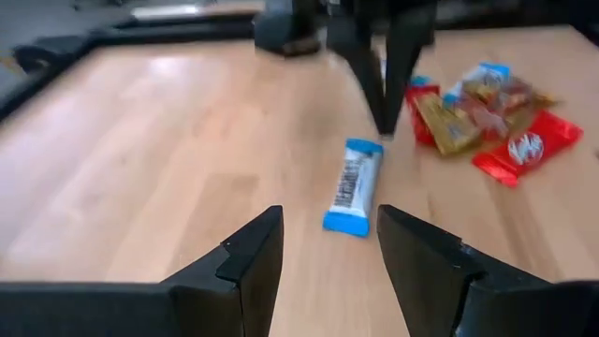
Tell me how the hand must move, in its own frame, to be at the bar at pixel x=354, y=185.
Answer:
Right by 3.0 centimeters, down by 3.5 centimeters, forward by 12.0 centimeters.
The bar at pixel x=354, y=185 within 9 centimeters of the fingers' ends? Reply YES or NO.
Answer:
NO.
